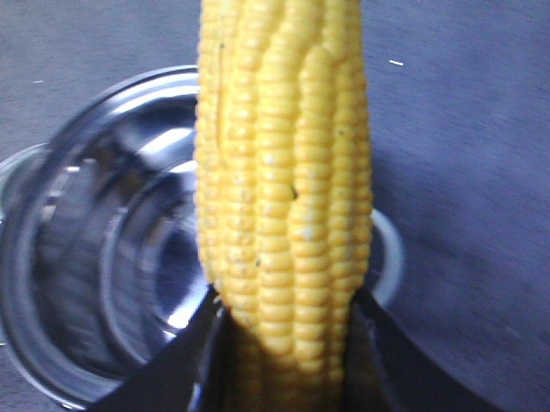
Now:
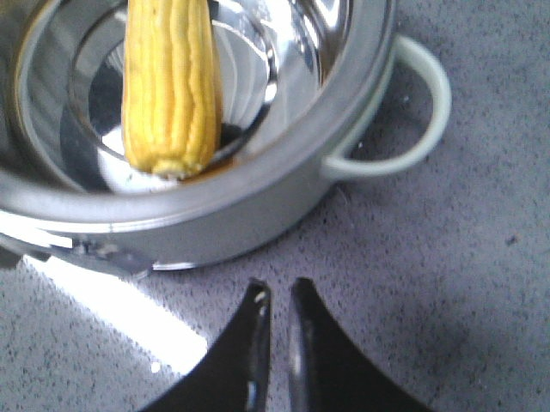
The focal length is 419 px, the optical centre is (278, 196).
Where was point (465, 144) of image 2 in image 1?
[476, 251]
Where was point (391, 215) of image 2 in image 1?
[422, 334]
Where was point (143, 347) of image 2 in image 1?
out of view
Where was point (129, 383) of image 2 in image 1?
out of view
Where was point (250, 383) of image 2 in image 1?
on the gripper
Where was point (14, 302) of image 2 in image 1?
out of view
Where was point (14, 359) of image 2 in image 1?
out of view
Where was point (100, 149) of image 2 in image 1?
[163, 330]
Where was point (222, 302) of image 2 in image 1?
out of view
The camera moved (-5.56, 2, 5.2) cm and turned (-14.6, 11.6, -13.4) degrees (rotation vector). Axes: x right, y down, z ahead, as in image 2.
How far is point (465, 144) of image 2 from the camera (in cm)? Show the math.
Match in image 1: (476, 251)
Lens distortion: small
Without the rotation = (476, 251) rotated by (14.6, -11.6, 13.4) degrees = (374, 176)
Shift in x = 374 − 465 = -91 px
Pixels from centre = 374 − 278 = 96 px
Depth = (focal length × move right − pixels from centre × move ahead) ÷ shift = (419 × (-5.56) − 96 × 5.2) ÷ (-91) = (-2329.64 − 499.2) ÷ (-91) = -2828.84 ÷ (-91) = 31.1 cm
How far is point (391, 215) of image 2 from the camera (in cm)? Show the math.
Match in image 1: (422, 334)
Lens distortion: small
Without the rotation = (422, 334) rotated by (14.6, -11.6, 13.4) degrees = (307, 237)
Shift in x = 307 − 391 = -84 px
Pixels from centre = 307 − 278 = 29 px
Depth = (focal length × move right − pixels from centre × move ahead) ÷ shift = (419 × (-5.56) − 29 × 5.2) ÷ (-84) = (-2329.64 − 150.8) ÷ (-84) = -2480.44 ÷ (-84) = 29.5 cm
